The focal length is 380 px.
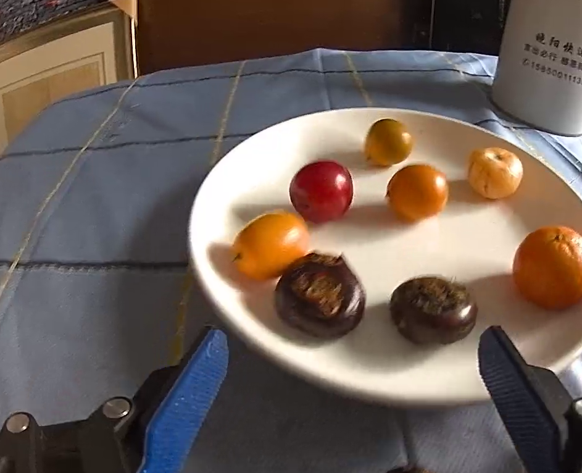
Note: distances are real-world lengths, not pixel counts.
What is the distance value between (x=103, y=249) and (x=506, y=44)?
1.513ft

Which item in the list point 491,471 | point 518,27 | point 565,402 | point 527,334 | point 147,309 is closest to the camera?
point 565,402

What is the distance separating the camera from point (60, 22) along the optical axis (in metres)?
0.840

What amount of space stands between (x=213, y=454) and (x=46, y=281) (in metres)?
0.170

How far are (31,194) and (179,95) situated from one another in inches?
8.67

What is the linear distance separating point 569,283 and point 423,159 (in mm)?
168

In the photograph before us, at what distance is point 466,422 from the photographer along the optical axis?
0.147 m

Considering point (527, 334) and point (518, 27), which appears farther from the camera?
point (518, 27)

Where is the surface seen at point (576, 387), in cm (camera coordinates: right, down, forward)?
(14.6, 8.2, 14.6)

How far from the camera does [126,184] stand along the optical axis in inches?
11.90

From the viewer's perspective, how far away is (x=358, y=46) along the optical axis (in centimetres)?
101.7

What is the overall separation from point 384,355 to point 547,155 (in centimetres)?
29.4

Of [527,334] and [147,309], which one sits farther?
[147,309]

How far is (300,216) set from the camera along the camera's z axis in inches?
9.84

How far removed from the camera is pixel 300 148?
0.934 ft

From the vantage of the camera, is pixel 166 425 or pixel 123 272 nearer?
pixel 166 425

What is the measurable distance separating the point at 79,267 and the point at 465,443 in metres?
0.254

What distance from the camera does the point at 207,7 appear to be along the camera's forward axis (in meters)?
0.922

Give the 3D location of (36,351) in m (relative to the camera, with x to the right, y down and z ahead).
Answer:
(-0.158, 0.068, 0.186)

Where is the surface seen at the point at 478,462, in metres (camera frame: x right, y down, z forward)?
(0.079, 0.102, 0.132)

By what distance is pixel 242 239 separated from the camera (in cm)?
19.0

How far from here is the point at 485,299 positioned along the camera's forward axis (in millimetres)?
187

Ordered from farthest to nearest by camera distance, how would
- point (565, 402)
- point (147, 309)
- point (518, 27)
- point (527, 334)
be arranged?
point (518, 27)
point (147, 309)
point (527, 334)
point (565, 402)
